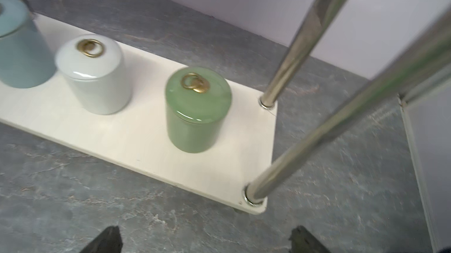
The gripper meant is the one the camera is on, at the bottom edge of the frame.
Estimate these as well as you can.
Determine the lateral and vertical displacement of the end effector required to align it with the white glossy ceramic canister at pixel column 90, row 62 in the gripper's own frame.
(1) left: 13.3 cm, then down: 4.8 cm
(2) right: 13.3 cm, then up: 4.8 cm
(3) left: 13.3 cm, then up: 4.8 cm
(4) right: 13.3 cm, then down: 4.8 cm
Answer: 3
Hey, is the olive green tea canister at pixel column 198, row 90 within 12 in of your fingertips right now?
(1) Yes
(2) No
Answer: 1
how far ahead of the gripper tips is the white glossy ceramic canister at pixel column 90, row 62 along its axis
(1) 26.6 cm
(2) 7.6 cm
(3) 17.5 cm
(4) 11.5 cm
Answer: 3
